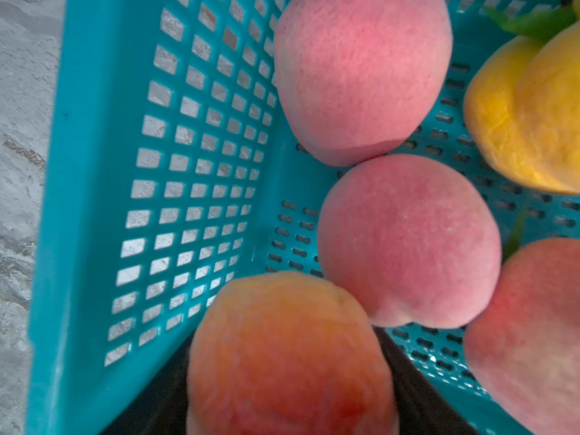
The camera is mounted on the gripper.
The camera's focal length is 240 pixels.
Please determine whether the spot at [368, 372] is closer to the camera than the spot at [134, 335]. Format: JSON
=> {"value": true}
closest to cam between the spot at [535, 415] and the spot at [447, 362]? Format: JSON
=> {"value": "spot at [535, 415]"}
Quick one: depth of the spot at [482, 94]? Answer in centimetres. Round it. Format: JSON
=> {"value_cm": 10}
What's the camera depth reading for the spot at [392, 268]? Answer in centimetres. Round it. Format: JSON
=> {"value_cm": 9}
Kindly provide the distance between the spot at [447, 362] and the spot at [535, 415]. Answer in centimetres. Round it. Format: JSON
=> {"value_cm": 7}
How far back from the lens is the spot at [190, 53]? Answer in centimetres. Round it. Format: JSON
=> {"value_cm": 9}
